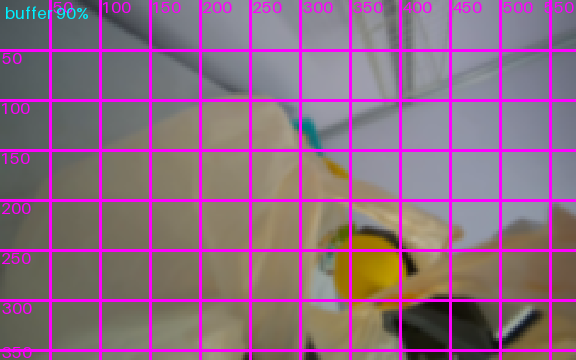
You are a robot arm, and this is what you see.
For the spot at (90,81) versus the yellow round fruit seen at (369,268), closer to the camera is the yellow round fruit seen at (369,268).
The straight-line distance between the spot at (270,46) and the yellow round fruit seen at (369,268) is 426 mm.
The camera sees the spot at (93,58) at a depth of 275 mm.
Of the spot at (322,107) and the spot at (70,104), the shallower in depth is the spot at (70,104).
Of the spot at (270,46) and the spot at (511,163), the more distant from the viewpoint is the spot at (511,163).
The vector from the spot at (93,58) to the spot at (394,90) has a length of 735 mm.
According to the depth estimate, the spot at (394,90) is 654 mm from the camera.
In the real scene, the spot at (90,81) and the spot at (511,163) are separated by 977 mm, point to point.
